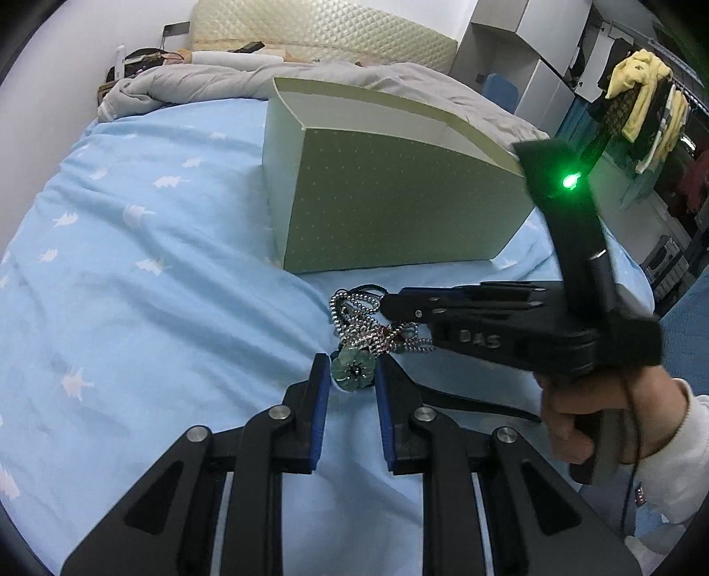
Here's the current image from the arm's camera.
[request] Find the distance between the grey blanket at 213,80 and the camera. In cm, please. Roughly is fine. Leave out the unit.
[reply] 41
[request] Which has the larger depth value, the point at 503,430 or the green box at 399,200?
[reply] green box at 399,200
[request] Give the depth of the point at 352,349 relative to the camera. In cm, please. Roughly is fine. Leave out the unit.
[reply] 13
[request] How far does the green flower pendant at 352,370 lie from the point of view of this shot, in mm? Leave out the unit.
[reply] 127
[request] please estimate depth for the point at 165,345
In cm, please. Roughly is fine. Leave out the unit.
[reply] 13
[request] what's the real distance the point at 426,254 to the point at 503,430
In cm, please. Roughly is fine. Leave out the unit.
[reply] 18
